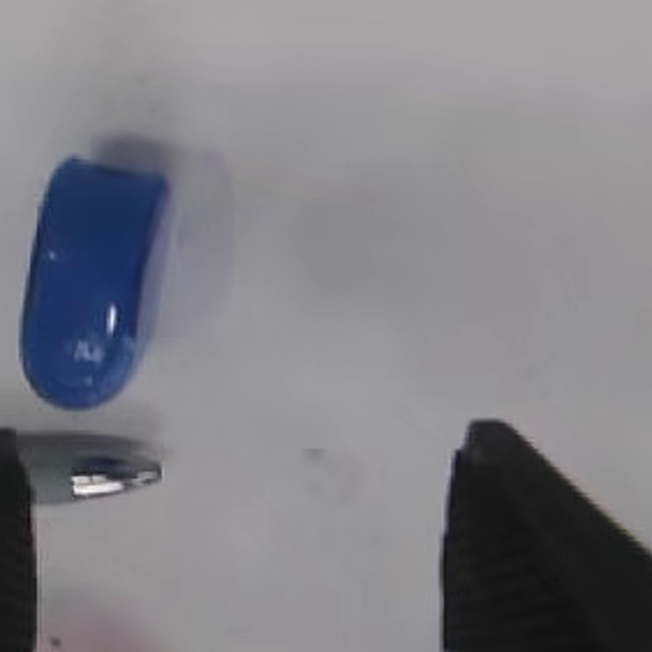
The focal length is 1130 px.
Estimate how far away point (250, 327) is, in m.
0.22
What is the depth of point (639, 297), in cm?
21.3
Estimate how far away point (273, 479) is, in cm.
22.6
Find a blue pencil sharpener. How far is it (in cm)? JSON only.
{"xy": [95, 246], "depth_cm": 18.4}
